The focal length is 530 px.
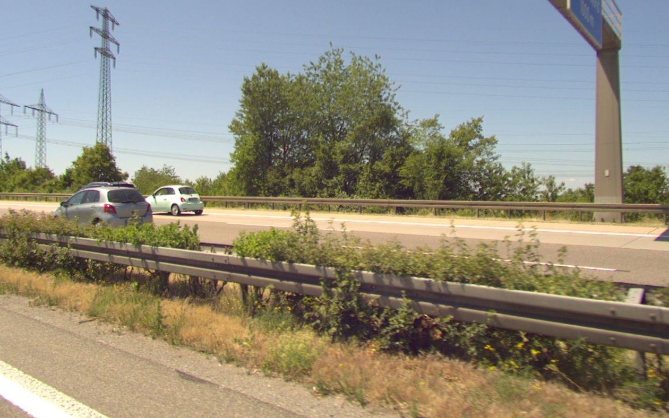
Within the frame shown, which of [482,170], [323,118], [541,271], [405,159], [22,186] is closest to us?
[541,271]

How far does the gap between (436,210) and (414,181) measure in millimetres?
2885

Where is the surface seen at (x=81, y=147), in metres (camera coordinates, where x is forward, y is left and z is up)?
(50.18, 25.00, 5.90)

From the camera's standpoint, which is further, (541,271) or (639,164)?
(639,164)

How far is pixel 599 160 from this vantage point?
21.4 m

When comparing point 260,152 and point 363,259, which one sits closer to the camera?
point 363,259

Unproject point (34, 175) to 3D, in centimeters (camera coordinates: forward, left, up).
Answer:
(5642, 3358, 352)

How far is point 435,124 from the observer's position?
97.1 ft

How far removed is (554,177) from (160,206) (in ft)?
68.8

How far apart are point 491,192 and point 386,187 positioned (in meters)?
5.58

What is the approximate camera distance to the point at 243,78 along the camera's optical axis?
33641 millimetres

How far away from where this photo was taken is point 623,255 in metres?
11.8

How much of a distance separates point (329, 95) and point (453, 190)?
413 inches

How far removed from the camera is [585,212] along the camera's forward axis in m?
25.1

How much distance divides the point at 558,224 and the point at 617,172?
3.88 m

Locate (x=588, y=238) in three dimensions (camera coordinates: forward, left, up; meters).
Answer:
(14.89, -6.74, -0.76)

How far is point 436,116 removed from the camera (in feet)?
98.6

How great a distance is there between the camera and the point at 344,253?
12.0 m

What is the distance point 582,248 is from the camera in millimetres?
12821

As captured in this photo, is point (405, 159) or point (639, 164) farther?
point (405, 159)

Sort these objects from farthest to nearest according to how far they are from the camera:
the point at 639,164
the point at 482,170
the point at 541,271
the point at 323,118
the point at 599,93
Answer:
the point at 323,118 → the point at 482,170 → the point at 639,164 → the point at 599,93 → the point at 541,271

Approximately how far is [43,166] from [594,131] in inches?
2194

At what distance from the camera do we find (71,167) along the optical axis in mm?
50686
